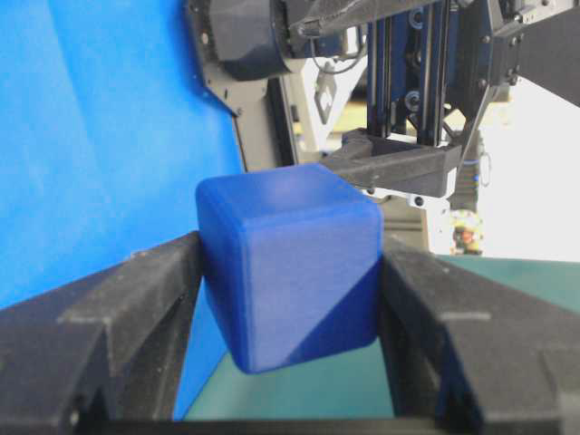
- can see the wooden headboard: NO
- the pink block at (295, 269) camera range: not in view
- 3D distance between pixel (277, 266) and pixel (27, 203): 35.4 cm
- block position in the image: (287, 264)
